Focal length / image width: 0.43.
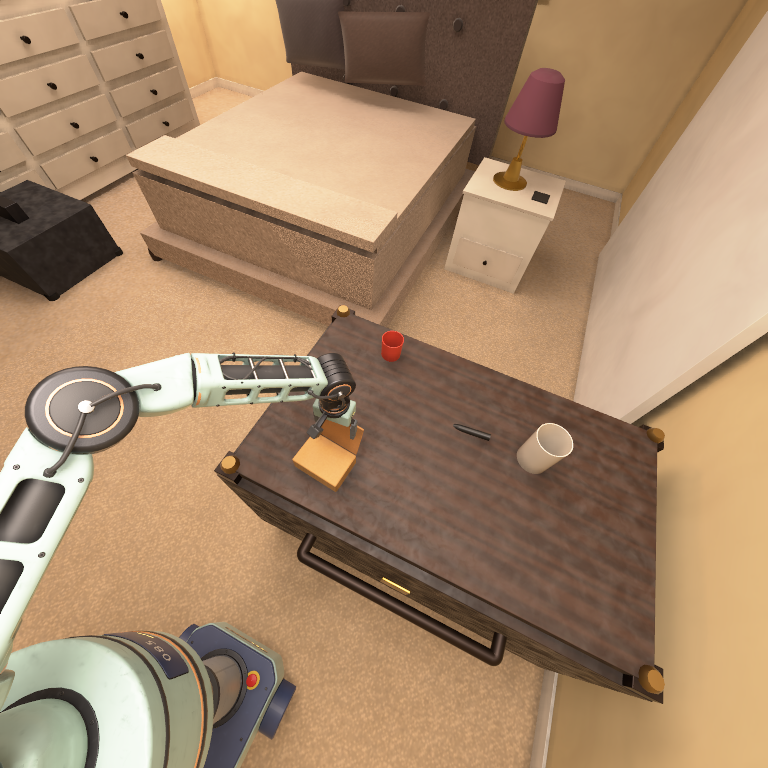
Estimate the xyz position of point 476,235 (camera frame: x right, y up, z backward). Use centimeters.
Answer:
(62.7, 100.6, -237.5)

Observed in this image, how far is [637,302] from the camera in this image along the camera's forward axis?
1.809m

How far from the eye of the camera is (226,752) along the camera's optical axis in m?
1.047

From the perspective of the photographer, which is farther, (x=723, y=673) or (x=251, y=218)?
(x=251, y=218)

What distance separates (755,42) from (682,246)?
1168 millimetres

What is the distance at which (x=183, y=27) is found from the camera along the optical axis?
3612 mm

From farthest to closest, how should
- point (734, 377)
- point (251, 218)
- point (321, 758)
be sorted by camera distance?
point (251, 218), point (321, 758), point (734, 377)

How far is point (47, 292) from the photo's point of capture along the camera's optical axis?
2.195 metres

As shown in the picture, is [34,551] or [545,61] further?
[545,61]

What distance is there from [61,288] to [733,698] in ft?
11.292

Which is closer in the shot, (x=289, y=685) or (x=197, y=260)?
(x=289, y=685)

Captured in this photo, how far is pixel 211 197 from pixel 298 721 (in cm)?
248.0

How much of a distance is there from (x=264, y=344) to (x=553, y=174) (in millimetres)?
3275

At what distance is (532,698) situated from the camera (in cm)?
135.2

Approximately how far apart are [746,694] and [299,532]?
1154 mm

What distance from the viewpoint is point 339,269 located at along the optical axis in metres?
1.949

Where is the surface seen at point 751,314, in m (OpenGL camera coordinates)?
(1.066, 0.202, -1.017)

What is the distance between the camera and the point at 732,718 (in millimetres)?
724

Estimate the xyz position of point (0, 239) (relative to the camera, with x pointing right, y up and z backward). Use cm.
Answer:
(-217.9, 82.1, -199.2)

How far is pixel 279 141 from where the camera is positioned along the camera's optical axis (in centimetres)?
227.4

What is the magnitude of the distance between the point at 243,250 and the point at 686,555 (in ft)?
8.105

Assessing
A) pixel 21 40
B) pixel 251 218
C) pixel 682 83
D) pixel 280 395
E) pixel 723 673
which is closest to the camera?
pixel 280 395

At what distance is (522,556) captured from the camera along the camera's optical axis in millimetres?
889
